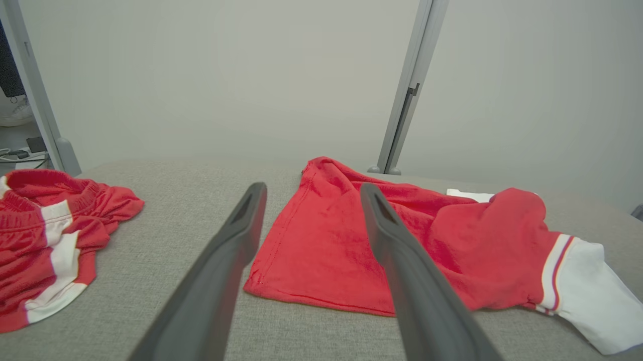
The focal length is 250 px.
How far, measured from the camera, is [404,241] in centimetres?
7.4

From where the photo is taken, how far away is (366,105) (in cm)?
69.6

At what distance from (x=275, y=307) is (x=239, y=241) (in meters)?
0.171

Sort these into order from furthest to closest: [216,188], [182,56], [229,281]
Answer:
[182,56]
[216,188]
[229,281]

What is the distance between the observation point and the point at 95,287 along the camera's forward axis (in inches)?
8.34

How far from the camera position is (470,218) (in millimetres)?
289

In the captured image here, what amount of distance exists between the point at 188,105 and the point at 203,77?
0.305ft

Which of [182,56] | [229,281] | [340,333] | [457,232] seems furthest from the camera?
[182,56]

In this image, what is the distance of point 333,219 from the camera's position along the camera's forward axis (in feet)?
1.036

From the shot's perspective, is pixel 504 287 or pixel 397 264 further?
pixel 504 287

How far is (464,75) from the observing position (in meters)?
0.660

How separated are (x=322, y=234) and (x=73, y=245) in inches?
9.63

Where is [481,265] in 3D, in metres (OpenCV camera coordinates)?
(0.170, 0.097, 0.255)

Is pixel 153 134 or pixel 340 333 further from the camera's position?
pixel 153 134

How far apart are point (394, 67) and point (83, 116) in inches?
35.29

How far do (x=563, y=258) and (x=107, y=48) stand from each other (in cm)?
98.3

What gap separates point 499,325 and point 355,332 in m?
0.136

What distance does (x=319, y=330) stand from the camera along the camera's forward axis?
20.2cm

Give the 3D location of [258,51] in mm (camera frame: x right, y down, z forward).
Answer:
(-157, -313, 624)

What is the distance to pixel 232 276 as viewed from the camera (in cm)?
6.7

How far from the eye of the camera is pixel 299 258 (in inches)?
10.10

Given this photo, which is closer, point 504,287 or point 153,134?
point 504,287

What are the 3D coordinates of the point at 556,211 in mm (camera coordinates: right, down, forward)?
(414, 66, 416)
